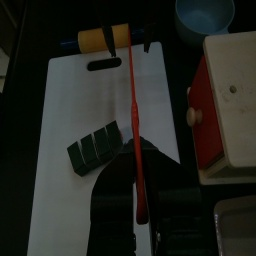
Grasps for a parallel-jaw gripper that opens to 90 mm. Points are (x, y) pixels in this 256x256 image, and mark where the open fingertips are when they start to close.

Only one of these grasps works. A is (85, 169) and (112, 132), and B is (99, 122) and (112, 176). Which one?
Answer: B

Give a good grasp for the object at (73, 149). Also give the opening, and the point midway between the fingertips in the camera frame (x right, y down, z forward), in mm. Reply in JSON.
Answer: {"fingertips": [[91, 131], [108, 171]], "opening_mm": 70, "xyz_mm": [-55, 31, 294]}

